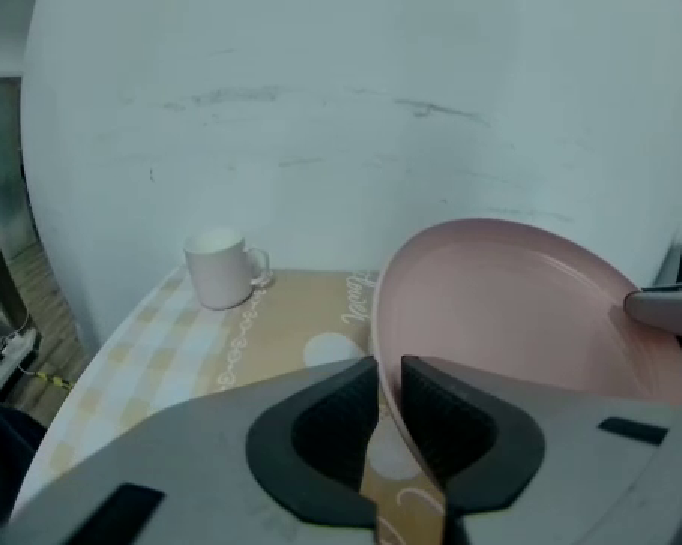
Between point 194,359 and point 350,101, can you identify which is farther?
point 350,101

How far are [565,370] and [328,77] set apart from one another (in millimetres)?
428

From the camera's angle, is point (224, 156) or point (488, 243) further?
point (224, 156)

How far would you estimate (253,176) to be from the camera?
33.2cm

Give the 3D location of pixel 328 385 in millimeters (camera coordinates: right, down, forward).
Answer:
(-6, 43, 83)

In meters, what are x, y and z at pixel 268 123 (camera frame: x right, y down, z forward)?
(-0.114, -0.212, 0.291)

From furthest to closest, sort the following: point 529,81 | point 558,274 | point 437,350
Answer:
point 529,81 > point 558,274 > point 437,350

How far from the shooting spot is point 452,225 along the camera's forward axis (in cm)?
17.1

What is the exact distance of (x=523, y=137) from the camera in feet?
0.88

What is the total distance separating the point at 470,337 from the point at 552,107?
45.1cm

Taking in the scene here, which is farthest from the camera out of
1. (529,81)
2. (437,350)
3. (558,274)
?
(529,81)

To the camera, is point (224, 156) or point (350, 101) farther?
point (224, 156)

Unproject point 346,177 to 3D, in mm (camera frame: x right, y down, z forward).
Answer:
(5, -144, 329)

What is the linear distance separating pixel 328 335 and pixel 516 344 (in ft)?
0.68

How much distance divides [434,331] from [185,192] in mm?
421

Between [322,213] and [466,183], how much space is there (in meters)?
0.25

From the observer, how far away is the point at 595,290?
0.14 m

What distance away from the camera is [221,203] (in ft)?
1.16

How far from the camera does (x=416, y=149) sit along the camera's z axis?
0.30 metres

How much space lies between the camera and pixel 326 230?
0.37m

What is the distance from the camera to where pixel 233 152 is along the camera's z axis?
0.31m

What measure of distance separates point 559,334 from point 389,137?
12.74 inches

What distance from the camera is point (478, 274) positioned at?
0.16m
